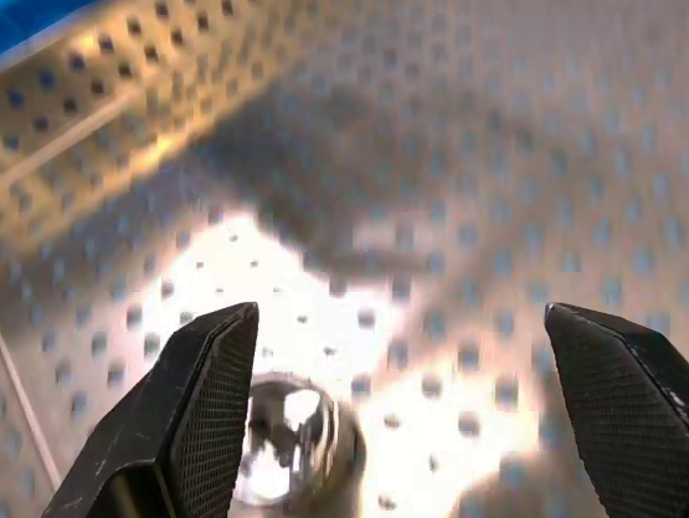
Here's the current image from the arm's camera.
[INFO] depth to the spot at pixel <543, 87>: 191 mm
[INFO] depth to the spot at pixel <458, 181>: 175 mm
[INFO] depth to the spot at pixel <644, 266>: 147 mm
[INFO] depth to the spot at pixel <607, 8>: 208 mm
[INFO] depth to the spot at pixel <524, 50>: 204 mm
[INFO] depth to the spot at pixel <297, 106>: 209 mm
